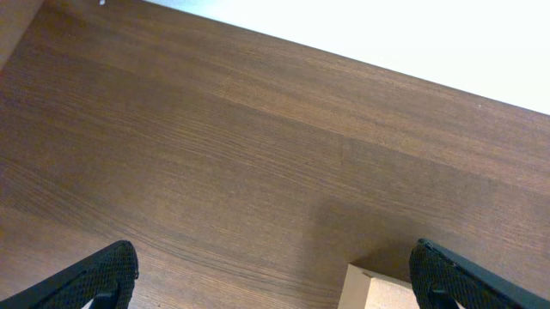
Quick one: point column 449, row 112 or point column 281, row 267, which is farther out from the camera?
[A] point column 281, row 267
[B] point column 449, row 112
Answer: B
At what distance from the camera does point column 512, row 45 appear?
[A] 15 inches
[B] 4 inches
[C] 7 inches
Answer: A
Give the depth of point column 31, row 118 relative to the camera.
[A] 36 inches
[B] 18 inches
Answer: B
What's the range from the camera to point column 81, row 27?
[A] 60 inches
[B] 42 inches
[C] 29 inches
[D] 20 inches
Answer: D
Quick one: depth of point column 293, row 291?
[A] 16 inches
[B] 33 inches
[C] 12 inches
[D] 23 inches
Answer: A
Say whether point column 475, row 245 is located less than 32 inches from the camera that shot this.
[A] Yes
[B] No
Answer: A
